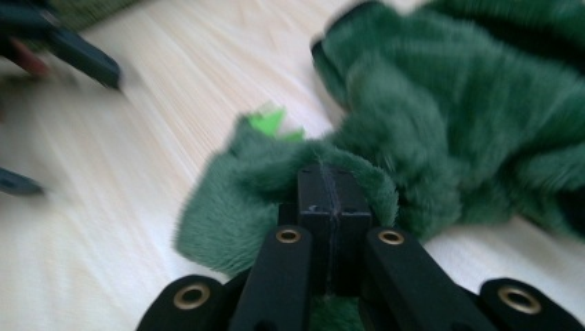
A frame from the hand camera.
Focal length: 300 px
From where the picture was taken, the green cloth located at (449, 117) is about 119 millimeters away.
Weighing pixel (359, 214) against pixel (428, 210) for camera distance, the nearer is pixel (359, 214).
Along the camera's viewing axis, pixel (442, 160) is 114 millimeters out.
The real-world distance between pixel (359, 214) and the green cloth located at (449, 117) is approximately 72 millimeters.
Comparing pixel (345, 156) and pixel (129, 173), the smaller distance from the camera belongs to pixel (345, 156).
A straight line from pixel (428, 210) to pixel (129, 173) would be 160 millimeters long.
